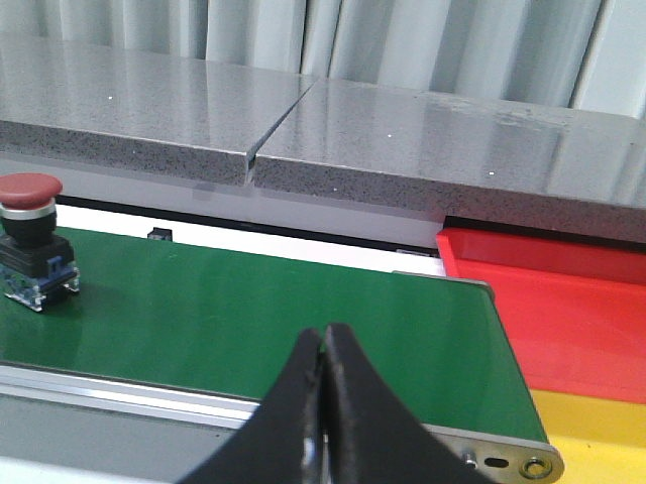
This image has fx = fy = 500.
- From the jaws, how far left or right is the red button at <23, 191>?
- Should be 0.162 meters to the left.
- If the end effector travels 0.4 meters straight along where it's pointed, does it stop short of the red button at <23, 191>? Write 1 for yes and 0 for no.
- 0
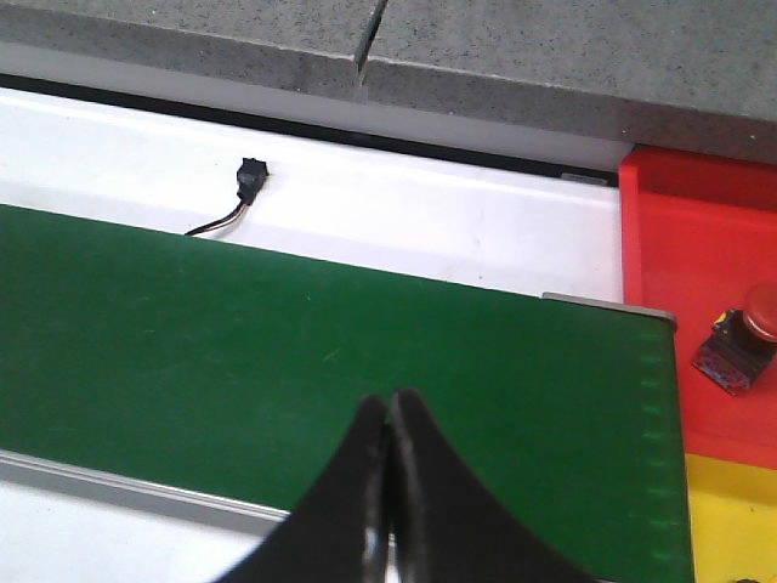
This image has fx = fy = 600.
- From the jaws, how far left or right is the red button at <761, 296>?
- Should be 0.217 meters to the right.
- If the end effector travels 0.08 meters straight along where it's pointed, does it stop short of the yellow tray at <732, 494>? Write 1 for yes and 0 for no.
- 1
